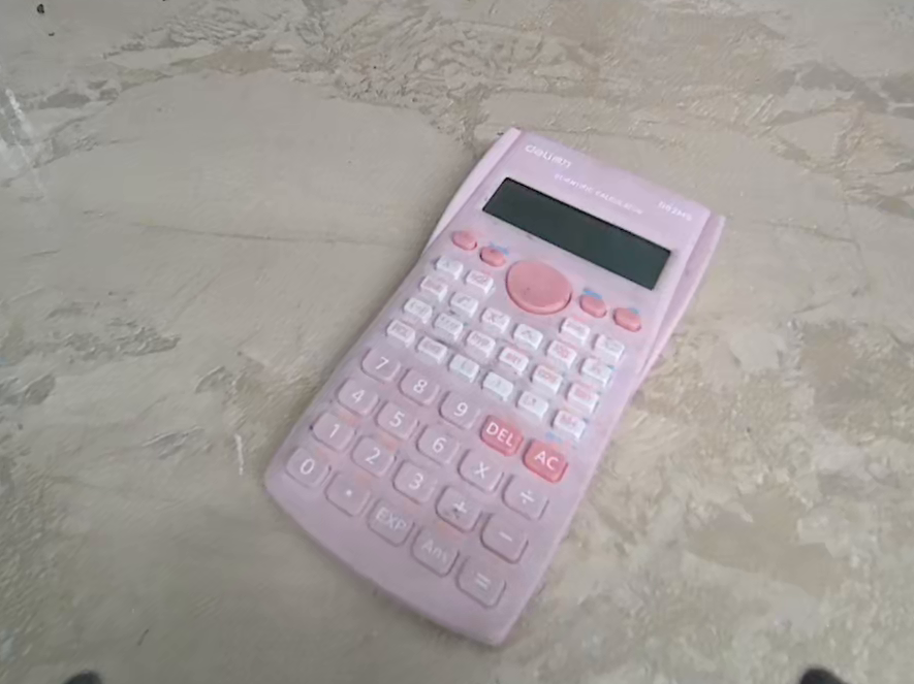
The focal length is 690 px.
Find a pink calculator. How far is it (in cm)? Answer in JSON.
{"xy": [435, 467], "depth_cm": 18.0}
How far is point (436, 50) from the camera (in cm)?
31.6
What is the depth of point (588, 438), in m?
0.183
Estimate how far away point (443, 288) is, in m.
0.212
